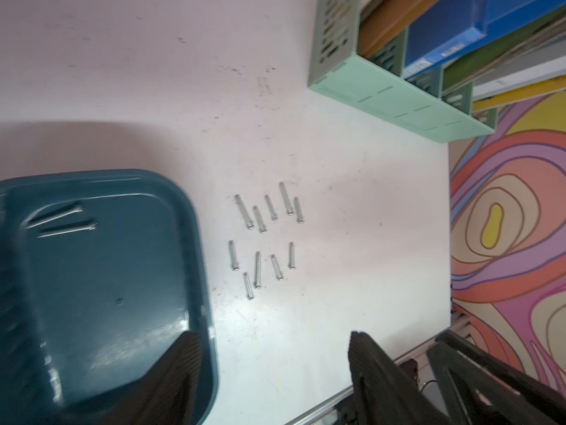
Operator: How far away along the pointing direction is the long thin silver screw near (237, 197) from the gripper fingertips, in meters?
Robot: 0.213 meters
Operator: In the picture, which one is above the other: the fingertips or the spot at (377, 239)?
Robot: the spot at (377, 239)
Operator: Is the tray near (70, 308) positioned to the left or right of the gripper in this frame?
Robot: left
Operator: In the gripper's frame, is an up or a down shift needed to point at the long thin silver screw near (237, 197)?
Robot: down
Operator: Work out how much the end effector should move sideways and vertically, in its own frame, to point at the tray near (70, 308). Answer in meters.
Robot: 0.196 meters to the left, then 0.097 meters down
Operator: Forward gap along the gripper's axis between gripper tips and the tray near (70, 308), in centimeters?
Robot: 10.5 centimeters
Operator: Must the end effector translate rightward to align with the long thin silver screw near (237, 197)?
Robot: no
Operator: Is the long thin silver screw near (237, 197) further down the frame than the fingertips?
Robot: no
